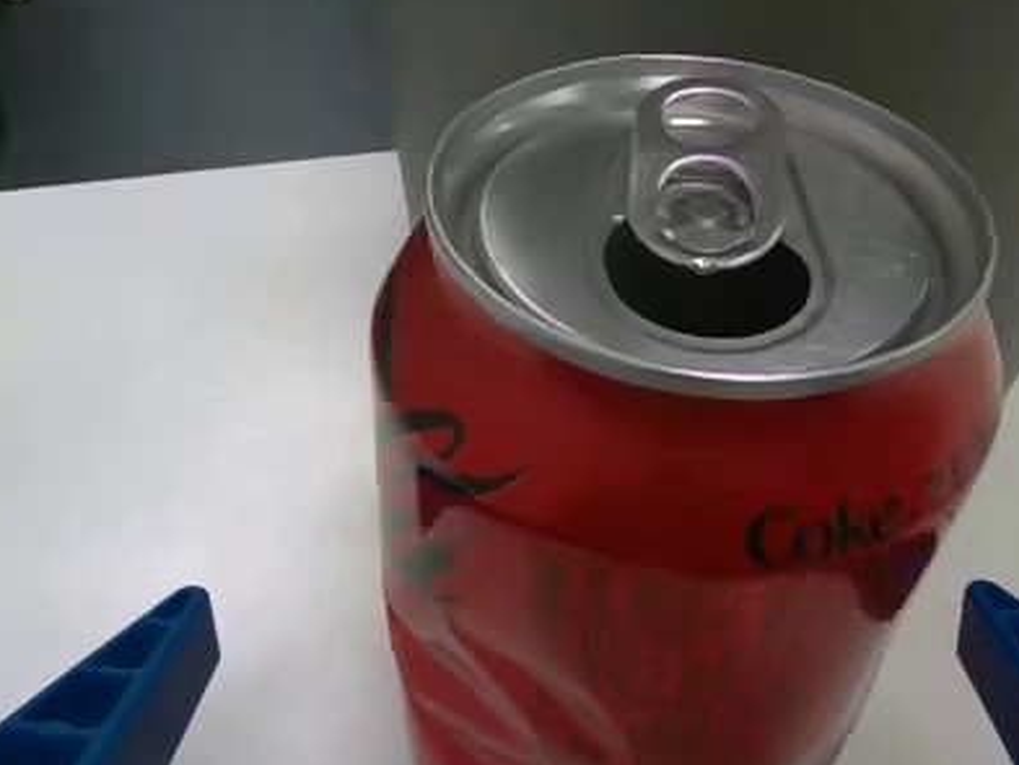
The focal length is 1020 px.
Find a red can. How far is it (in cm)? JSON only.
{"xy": [662, 436], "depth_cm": 8.2}
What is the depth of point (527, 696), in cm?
10.8
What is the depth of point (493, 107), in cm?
10.4
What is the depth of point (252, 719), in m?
0.183
